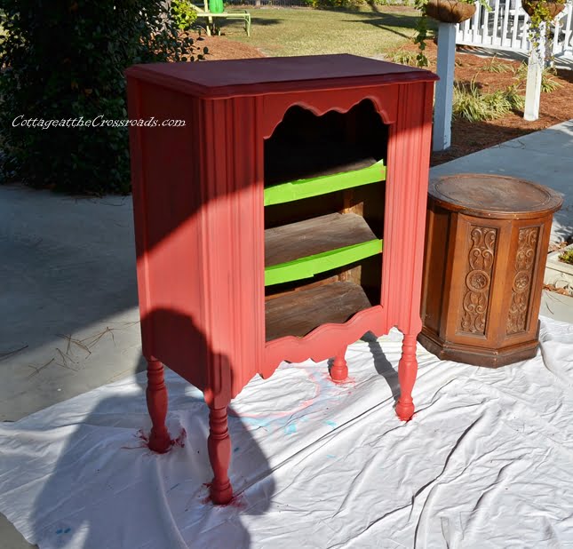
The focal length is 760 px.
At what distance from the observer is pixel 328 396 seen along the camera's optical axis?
3520mm

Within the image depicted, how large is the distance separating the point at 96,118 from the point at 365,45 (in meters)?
9.82

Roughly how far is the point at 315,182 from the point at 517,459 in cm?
140

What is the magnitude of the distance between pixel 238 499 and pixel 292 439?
1.46 feet

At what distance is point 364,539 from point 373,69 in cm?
164

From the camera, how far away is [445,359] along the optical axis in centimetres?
379

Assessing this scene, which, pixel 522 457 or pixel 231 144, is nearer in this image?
pixel 231 144

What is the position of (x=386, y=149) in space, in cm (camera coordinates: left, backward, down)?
(-38, -292, -48)

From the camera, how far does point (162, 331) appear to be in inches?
110

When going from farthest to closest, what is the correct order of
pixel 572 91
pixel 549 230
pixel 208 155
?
1. pixel 572 91
2. pixel 549 230
3. pixel 208 155

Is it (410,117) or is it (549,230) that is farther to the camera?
(549,230)

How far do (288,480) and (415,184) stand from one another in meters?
1.24

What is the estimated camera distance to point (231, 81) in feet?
7.64

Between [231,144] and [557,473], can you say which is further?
[557,473]

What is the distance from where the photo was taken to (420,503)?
2.80 m

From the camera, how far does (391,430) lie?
3.25 metres

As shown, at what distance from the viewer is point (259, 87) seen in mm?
2330

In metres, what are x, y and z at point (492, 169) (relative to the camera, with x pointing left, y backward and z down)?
(-1.95, -7.23, -1.00)

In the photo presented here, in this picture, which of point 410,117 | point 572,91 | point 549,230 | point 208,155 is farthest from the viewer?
point 572,91

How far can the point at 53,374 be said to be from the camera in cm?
368

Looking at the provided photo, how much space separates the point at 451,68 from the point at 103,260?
4162 mm

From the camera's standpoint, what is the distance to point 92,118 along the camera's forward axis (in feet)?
20.2

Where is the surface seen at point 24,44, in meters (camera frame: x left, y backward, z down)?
(2.17, -6.33, -1.90)
